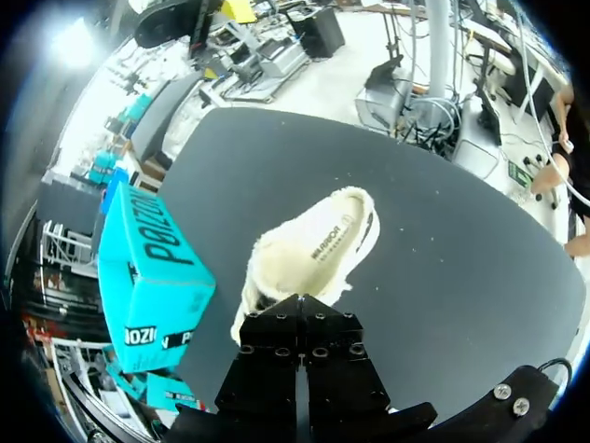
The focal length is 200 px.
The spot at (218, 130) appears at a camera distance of 472 mm.
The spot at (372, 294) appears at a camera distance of 223 mm.
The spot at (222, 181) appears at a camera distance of 394 mm.
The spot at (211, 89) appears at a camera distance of 978 mm.
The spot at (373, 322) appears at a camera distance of 211 mm.
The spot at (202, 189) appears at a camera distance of 417 mm.
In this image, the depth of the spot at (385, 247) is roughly 232 mm.
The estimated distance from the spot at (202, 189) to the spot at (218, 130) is 186 mm.
